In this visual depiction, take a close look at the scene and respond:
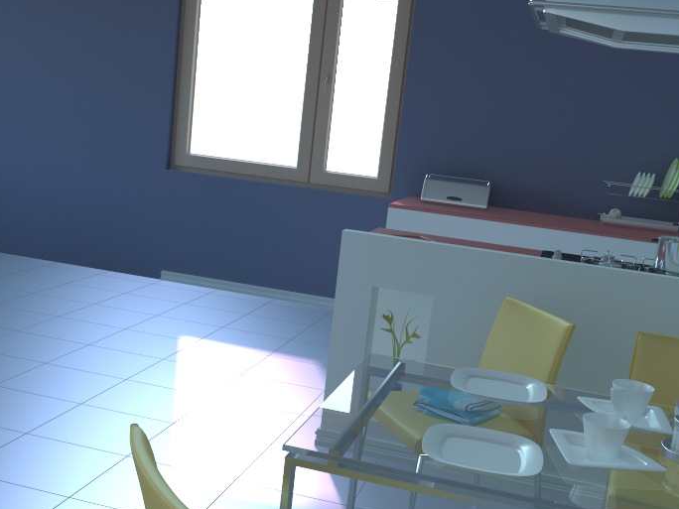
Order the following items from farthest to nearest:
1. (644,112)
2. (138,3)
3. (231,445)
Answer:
(138,3)
(644,112)
(231,445)

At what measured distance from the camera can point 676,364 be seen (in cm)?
240

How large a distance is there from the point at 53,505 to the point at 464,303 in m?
1.45

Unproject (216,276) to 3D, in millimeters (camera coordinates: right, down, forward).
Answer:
(-783, 140, 5608)

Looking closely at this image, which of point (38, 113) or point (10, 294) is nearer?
point (10, 294)

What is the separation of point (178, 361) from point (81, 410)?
77cm

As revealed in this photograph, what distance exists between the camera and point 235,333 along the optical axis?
4597 millimetres

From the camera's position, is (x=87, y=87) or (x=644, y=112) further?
(x=87, y=87)

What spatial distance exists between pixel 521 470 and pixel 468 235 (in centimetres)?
301

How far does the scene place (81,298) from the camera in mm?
4994

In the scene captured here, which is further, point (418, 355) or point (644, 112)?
point (644, 112)

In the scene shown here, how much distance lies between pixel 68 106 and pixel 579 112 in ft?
10.5

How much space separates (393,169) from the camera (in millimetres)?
5286

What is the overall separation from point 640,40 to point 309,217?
2.60m

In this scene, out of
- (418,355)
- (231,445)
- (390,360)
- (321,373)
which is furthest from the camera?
(321,373)

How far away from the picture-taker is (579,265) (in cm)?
287

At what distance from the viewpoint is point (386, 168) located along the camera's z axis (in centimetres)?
527

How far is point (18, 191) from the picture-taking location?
19.4ft

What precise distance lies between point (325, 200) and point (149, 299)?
3.94 ft

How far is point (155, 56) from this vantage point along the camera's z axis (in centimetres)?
552

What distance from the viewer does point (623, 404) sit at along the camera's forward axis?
196 centimetres

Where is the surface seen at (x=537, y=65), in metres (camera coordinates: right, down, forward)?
(1.10, -1.04, 4.94)

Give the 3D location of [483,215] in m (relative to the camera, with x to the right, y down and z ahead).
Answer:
(0.74, -0.20, 4.56)
